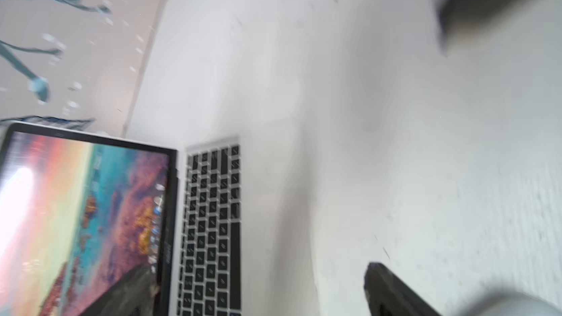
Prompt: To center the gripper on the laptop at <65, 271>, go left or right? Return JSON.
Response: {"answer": "left"}

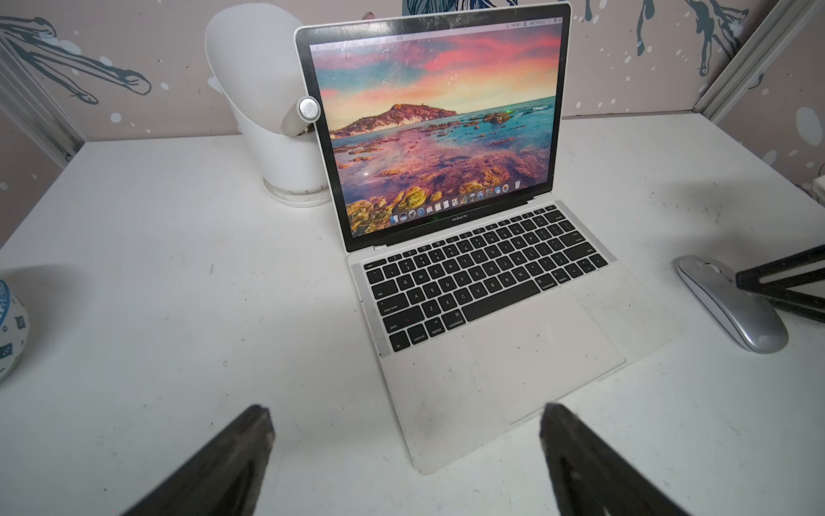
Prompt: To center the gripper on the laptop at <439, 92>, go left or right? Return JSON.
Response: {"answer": "right"}

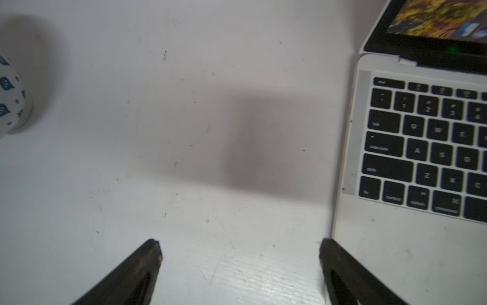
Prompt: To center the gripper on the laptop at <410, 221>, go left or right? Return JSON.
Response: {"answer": "right"}

